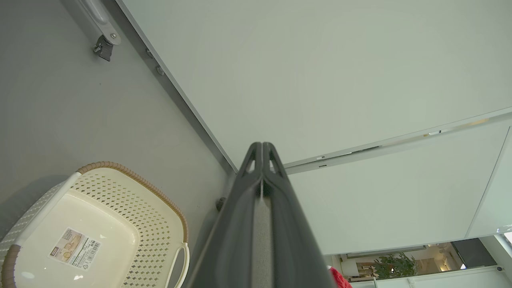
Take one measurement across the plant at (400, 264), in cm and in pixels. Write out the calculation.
Physical size ≈ 70.4 cm
Edge pixels: (375, 267), (415, 263)
Size in the image = √((415 − 375)² + (267 − 263)²) = 40 px
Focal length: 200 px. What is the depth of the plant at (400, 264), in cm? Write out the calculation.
Depth = focal length × physical size / size in the image = 200 × 70.4 / 40 = 352.0 cm
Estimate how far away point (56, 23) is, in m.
0.46
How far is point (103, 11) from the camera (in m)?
0.50
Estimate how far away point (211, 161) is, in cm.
94.2
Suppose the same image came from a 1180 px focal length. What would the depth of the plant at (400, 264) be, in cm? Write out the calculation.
Depth = focal length × physical size / size in the image = 1180 × 70.4 / 40 = 2076.8 cm
